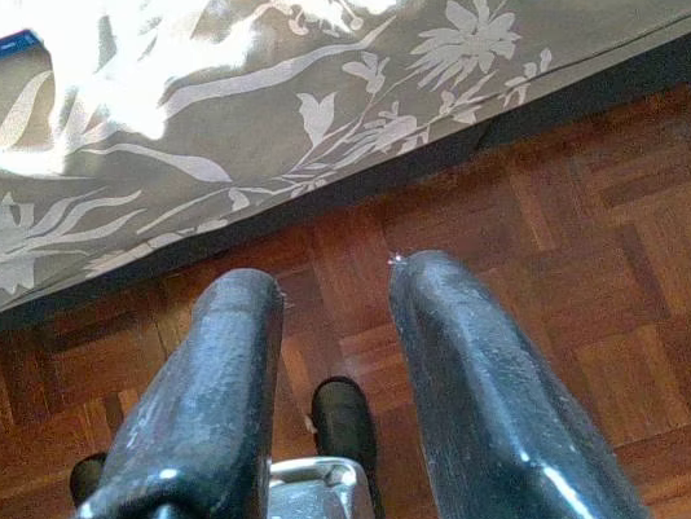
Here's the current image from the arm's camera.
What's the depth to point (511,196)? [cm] approximately 71.2 centimeters
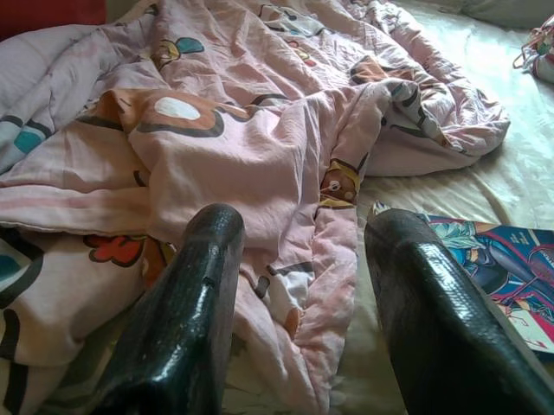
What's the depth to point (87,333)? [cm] approximately 25.6 centimeters
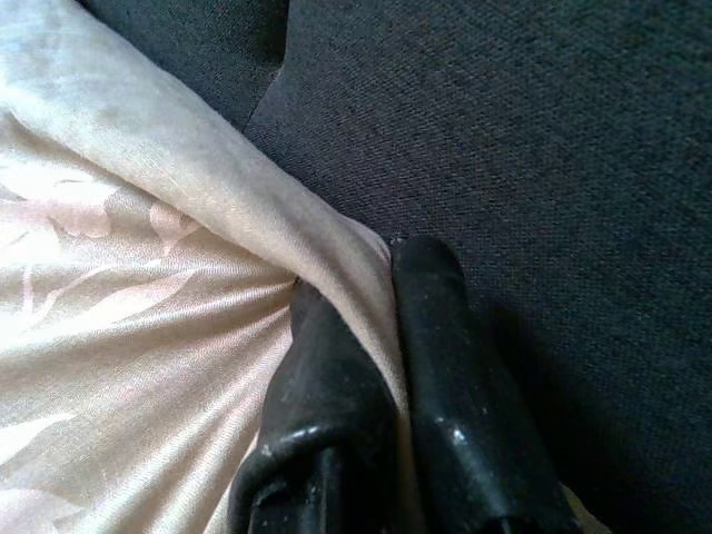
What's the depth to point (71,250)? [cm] approximately 10.6 centimeters
